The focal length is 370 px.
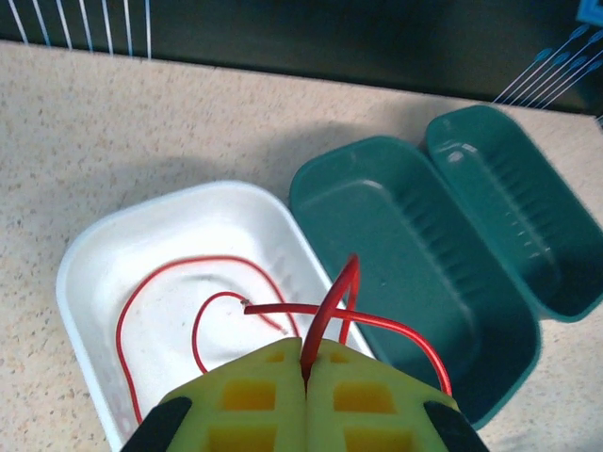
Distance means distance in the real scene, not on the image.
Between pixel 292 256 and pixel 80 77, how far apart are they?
0.891 feet

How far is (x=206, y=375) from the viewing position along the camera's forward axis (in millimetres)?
71

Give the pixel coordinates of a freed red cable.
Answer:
(332, 299)

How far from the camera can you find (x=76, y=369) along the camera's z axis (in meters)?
0.254

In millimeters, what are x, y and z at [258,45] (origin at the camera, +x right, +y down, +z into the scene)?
(-47, -198, 402)

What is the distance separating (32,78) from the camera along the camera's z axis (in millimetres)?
335

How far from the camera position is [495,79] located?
0.525m

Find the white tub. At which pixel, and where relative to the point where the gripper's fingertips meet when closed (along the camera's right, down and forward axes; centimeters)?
(95, 255), offset (-13.7, -1.4, 14.8)

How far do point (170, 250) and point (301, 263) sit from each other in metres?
0.110

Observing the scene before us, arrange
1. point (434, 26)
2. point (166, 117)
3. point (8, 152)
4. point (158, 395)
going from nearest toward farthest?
point (158, 395)
point (8, 152)
point (166, 117)
point (434, 26)

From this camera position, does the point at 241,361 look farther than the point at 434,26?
No

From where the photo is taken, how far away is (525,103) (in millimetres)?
590

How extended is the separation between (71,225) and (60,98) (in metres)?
0.131

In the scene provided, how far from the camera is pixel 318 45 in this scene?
1.367ft

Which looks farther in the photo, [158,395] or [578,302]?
[578,302]

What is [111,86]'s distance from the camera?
35.8 cm

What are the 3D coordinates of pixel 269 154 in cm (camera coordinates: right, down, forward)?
(-3.3, -7.4, 38.5)

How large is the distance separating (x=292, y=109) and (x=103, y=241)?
260mm

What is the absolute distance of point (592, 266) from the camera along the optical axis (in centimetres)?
40.8
